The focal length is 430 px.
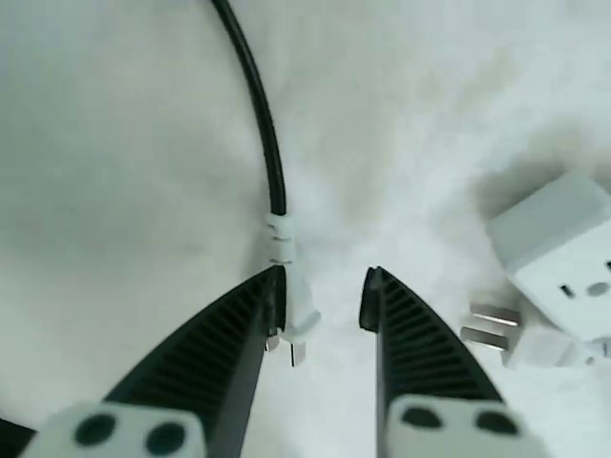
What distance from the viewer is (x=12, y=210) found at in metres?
0.128

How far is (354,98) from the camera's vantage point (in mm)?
105

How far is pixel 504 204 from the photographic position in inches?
4.77

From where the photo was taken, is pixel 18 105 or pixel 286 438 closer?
pixel 18 105

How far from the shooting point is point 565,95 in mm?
102

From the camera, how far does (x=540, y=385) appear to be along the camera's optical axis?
171mm

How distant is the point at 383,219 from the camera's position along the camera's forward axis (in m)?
0.125

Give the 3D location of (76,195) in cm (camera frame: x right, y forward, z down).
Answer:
(-6.9, 12.4, -1.0)

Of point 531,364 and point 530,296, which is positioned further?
point 531,364

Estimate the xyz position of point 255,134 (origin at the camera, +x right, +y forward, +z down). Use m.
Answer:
(-0.016, 0.111, -0.025)

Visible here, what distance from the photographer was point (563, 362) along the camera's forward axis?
14.0 cm

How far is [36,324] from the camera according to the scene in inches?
6.24

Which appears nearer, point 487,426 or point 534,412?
point 487,426

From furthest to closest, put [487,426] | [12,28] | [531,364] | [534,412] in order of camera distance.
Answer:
[534,412]
[531,364]
[12,28]
[487,426]

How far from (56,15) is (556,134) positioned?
121 mm

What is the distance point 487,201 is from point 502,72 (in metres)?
0.036

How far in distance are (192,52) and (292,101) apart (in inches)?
1.00

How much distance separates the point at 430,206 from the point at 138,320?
109mm

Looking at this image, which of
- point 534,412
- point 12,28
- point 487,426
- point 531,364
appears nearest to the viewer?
point 487,426

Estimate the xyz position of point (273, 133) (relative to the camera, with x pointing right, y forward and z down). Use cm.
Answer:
(-1.1, 10.9, -2.4)

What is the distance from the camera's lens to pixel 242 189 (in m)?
0.121

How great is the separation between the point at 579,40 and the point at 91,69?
112mm
